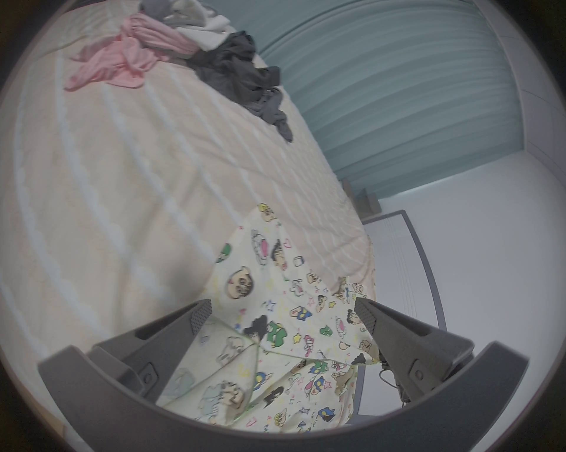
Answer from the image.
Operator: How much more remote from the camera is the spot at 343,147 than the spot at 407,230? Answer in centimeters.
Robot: About 23.1 centimeters
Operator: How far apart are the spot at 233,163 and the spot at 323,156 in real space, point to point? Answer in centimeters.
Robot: About 92.3 centimeters
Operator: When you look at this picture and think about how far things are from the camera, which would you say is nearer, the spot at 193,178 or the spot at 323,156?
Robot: The spot at 193,178
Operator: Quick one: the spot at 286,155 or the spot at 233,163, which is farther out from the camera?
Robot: The spot at 286,155
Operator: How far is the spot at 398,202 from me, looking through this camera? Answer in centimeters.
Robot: About 126.4 centimeters
